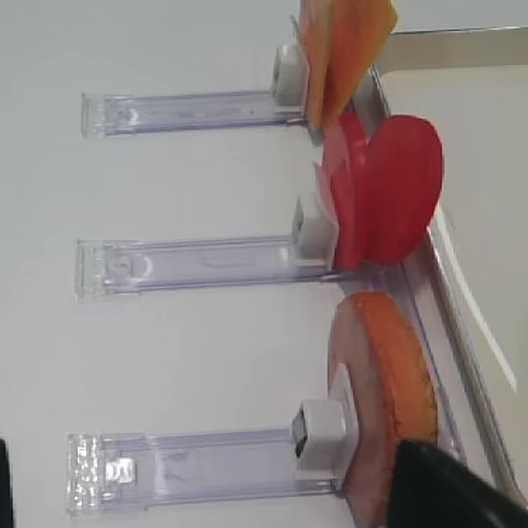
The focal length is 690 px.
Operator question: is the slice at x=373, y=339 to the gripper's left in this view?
no
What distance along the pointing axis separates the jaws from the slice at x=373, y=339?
0.136m
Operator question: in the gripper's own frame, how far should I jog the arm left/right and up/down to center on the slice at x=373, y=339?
0.068m to the right and 0.036m down
